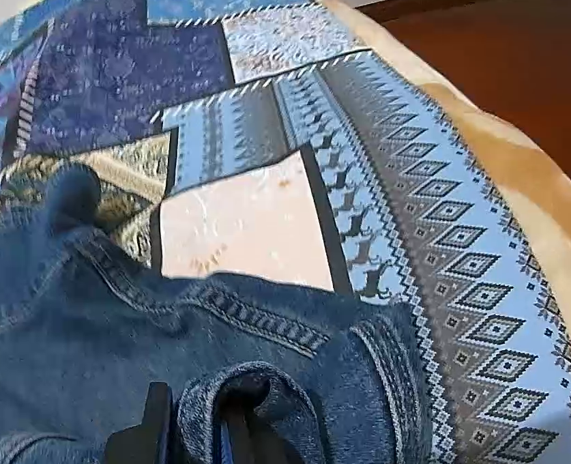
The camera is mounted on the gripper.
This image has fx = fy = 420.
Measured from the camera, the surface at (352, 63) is 32.4 cm away.
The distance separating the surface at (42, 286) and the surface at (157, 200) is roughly 10.1 cm.
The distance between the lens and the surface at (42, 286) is 19.6 cm.
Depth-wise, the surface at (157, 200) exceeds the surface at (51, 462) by 15.3 cm.
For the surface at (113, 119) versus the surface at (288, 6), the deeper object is the surface at (288, 6).
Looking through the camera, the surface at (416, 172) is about 21.2 cm away.
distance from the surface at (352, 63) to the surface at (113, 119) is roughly 23.0 cm
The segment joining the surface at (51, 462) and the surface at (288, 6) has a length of 50.6 cm.
